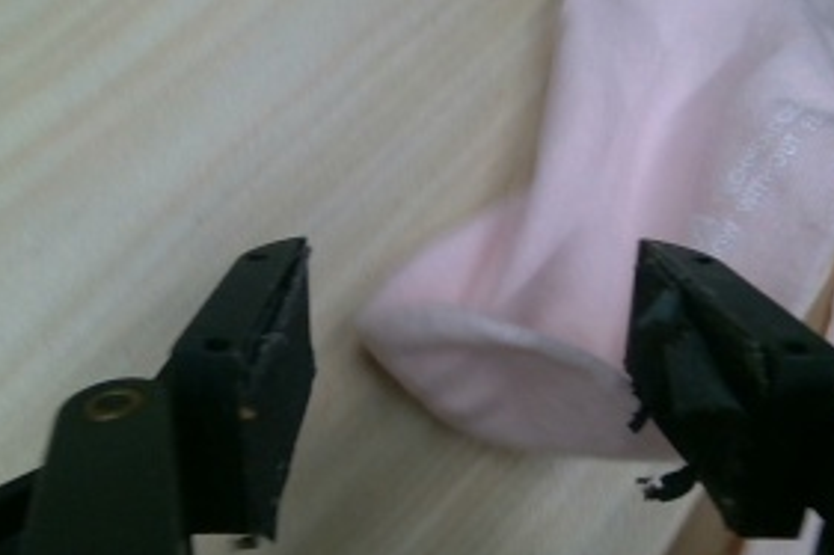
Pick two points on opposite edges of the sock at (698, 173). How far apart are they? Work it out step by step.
True size ≈ 7.3 cm
Opposite edges: (552, 82), (831, 256)
Apparent size = sqrt((831 - 552)^2 + (256 - 82)^2) = 329 px
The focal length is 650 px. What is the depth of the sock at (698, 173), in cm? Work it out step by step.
Depth = focal length * true size / apparent size = 650 * 7.3 / 329 = 14.4 cm
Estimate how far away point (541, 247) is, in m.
0.117
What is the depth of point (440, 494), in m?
0.123
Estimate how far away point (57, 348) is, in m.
0.122
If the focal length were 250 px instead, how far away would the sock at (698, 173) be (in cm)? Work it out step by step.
Depth = focal length * true size / apparent size = 250 * 7.3 / 329 = 5.5 cm
